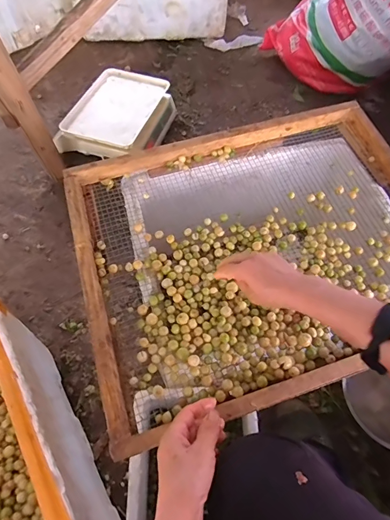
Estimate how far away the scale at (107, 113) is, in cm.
111.5
